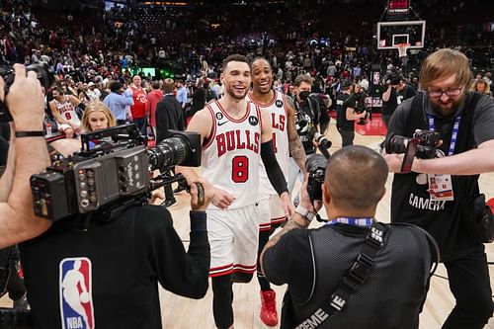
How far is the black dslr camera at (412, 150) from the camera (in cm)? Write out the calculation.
Opposite edges: (383, 144), (440, 144)
Physical span ≈ 27.3 cm
Span in pixels = 440 - 383 = 57 px
Focal length ≈ 430 px
Depth = focal length × physical span / span in pixels = 430 × 27.3 / 57 = 205.9 cm
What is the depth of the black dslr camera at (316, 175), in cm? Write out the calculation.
Opposite edges: (318, 153), (311, 202)
Physical span ≈ 20.4 cm
Span in pixels = √((318 - 311)² + (202 - 153)²) = 49 px
Depth = focal length × physical span / span in pixels = 430 × 20.4 / 49 = 179.0 cm
